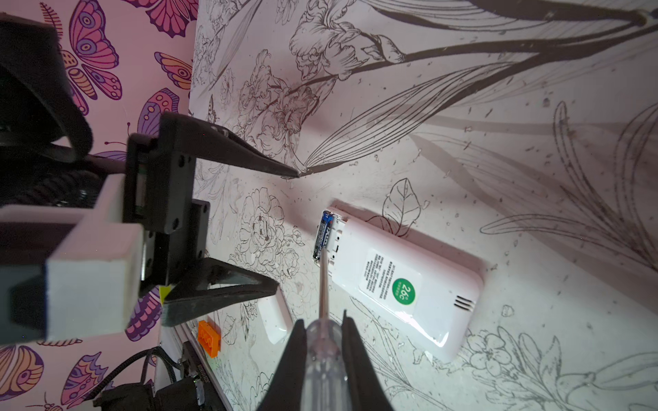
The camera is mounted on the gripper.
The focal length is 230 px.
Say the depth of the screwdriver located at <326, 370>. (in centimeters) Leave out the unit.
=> 6.8
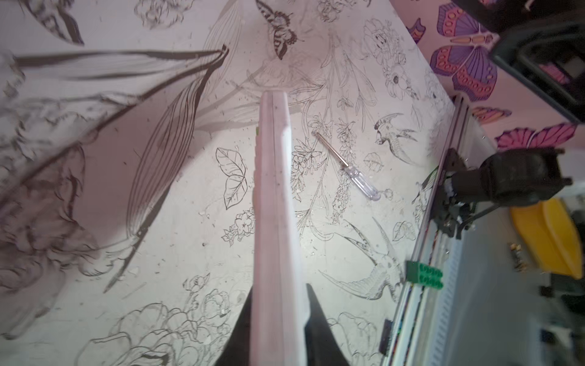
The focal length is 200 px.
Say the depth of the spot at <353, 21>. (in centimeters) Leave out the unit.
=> 41.0
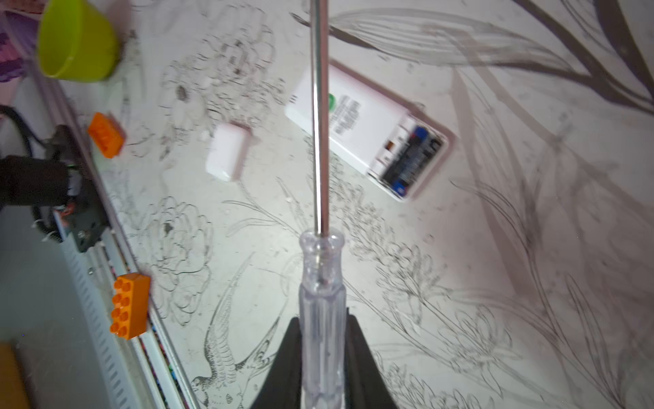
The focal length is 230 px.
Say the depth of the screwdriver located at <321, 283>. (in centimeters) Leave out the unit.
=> 7.8
